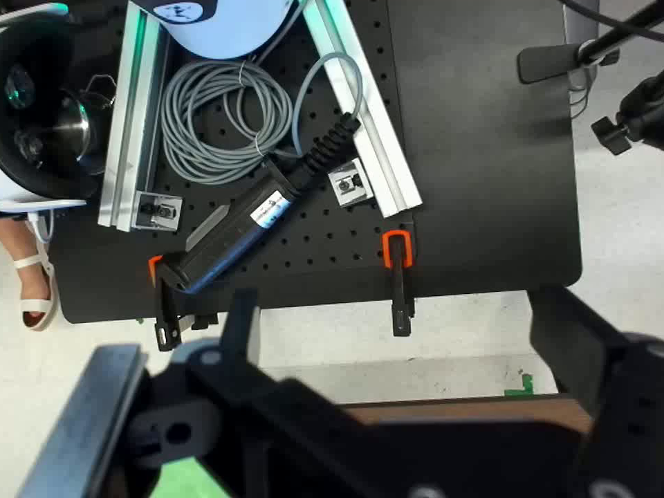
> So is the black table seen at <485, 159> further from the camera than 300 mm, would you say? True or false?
True.
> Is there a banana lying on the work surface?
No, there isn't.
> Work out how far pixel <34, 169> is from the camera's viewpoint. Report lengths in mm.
497 mm.
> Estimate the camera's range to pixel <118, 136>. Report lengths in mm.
542 mm.
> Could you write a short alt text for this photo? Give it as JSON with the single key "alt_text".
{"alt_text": "Overhead view of a dark work surface with metal rails, a coiled cable, a black handheld device and two clamps, with blurry gripper parts in the foreground."}
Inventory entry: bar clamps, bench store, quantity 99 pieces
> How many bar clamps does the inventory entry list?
99 pieces
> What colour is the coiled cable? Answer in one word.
Grey
